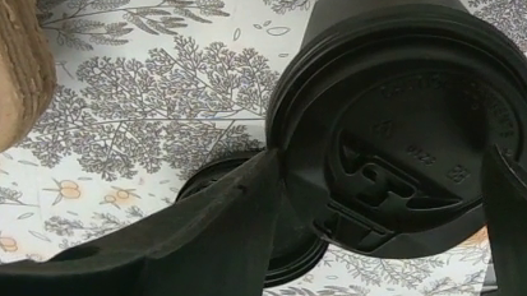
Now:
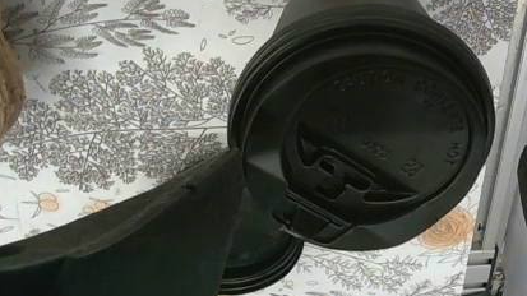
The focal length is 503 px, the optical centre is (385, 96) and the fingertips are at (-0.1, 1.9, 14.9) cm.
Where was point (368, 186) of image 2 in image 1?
[411, 193]
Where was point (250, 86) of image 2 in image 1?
[294, 87]
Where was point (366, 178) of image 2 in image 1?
[410, 185]
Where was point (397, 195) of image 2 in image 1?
[441, 202]
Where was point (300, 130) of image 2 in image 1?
[343, 137]
